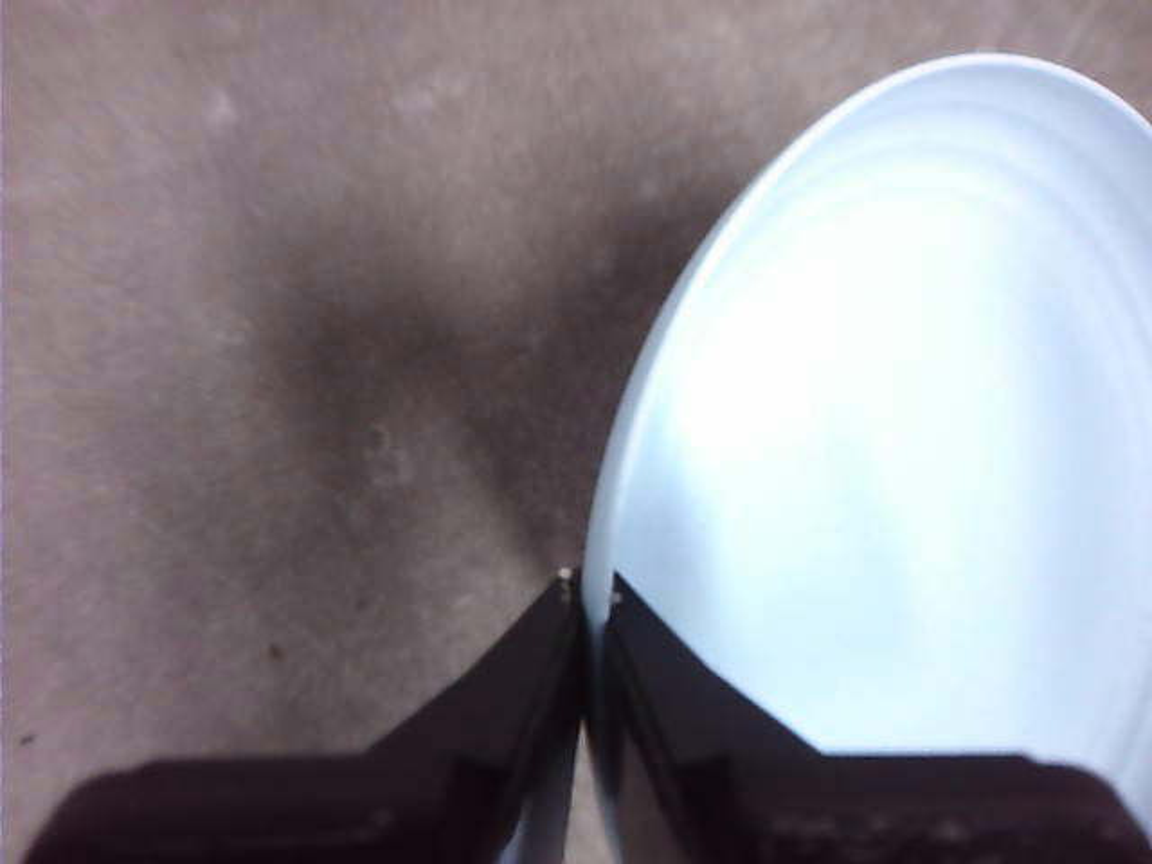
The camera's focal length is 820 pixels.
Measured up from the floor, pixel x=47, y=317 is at 0 millimetres.
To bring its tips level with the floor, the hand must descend 139 millimetres.
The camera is 273 millimetres above the floor.
